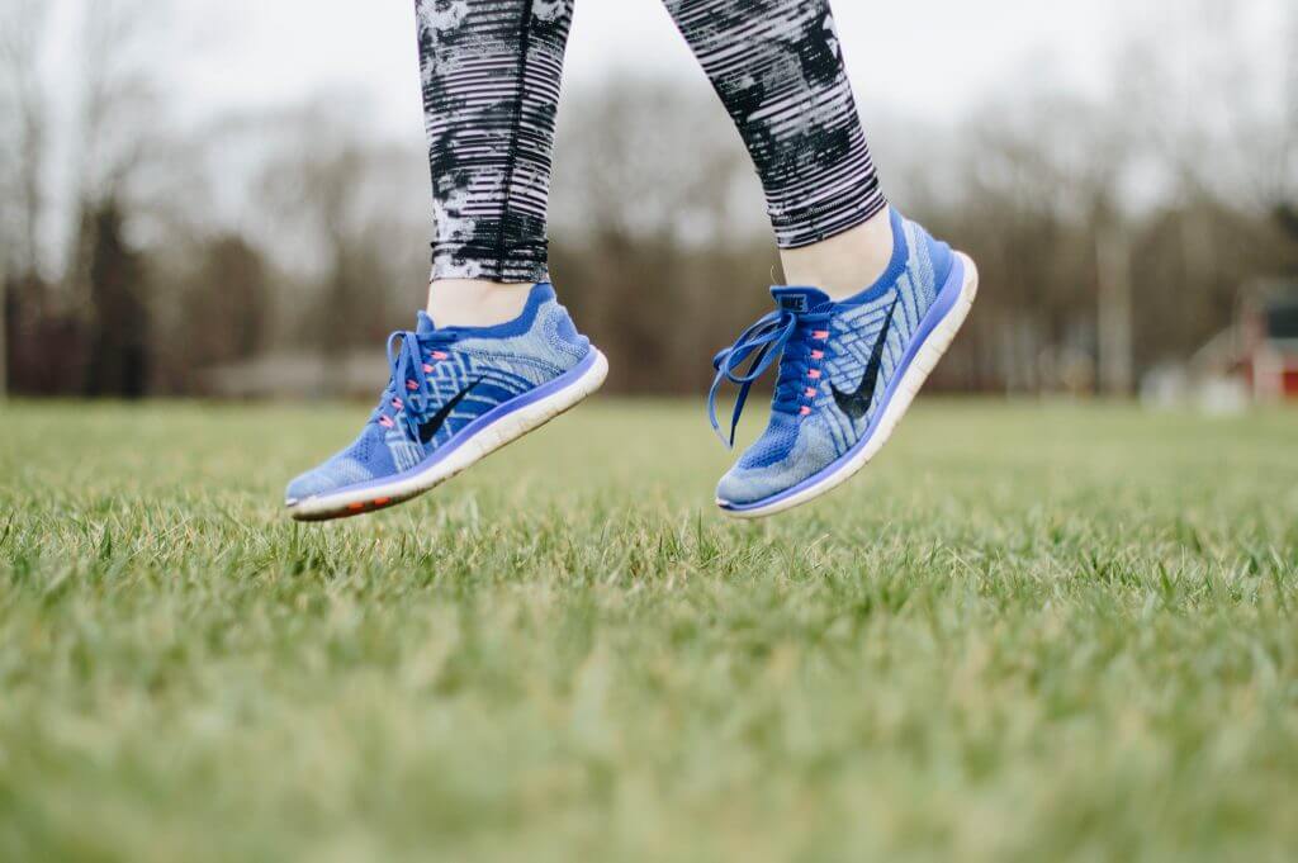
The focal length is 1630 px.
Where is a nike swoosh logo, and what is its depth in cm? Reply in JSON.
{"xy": [868, 378], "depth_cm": 121.3}
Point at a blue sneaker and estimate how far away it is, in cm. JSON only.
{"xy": [453, 407], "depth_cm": 117.7}
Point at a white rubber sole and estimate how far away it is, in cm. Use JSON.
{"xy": [456, 456], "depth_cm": 115.5}
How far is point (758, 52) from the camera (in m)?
1.150
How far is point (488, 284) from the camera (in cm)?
119.8
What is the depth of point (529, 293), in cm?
121.3
